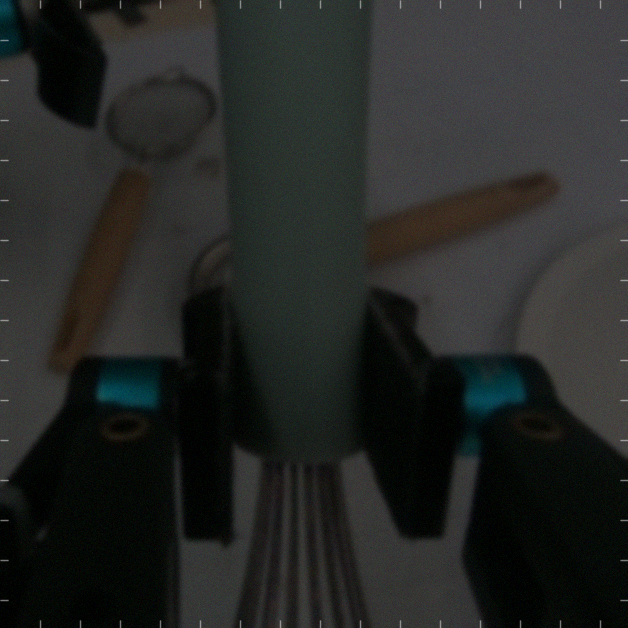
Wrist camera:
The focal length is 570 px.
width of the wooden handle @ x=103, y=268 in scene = 2.1 cm
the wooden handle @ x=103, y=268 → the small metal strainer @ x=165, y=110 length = 16.1 cm
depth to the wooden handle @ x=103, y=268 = 27.9 cm
